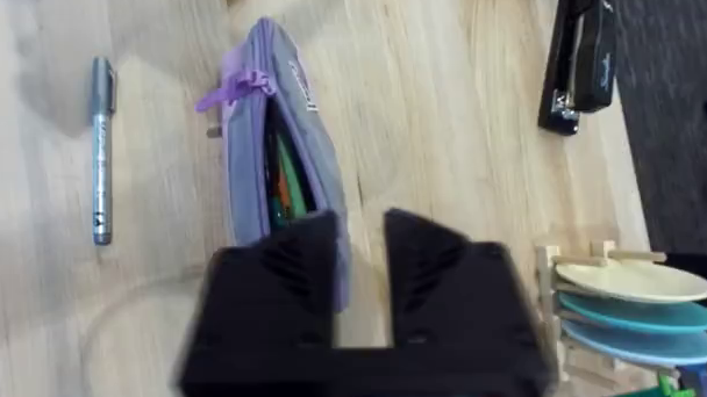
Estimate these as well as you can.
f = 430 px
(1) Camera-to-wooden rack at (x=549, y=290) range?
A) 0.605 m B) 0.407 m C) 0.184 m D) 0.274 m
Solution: B
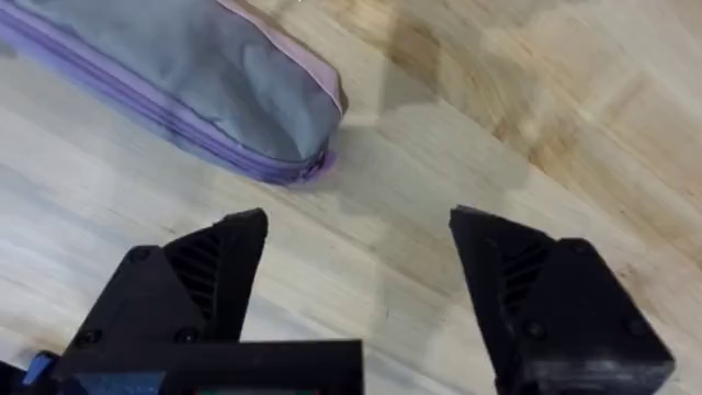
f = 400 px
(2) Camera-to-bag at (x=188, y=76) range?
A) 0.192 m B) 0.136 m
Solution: A
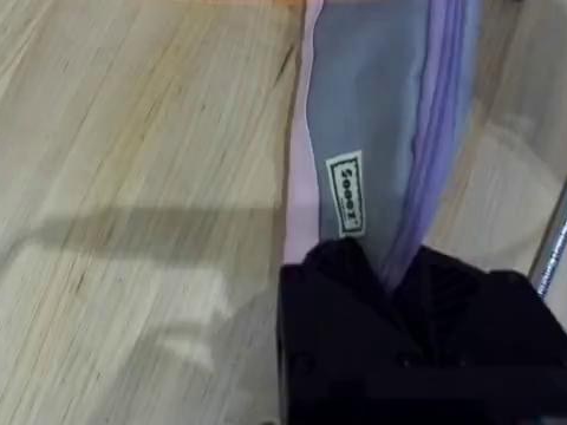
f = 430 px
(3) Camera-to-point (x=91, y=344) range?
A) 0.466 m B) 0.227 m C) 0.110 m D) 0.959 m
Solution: B
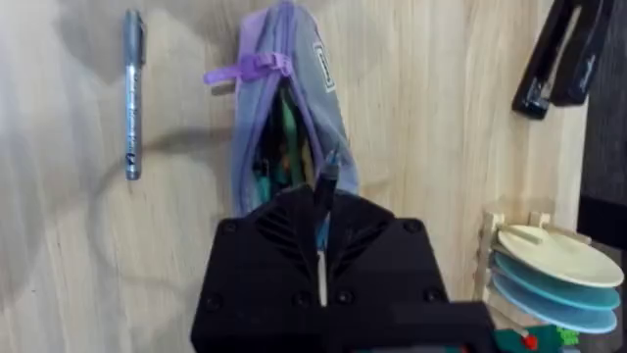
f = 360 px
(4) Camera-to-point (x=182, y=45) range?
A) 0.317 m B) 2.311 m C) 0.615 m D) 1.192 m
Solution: A
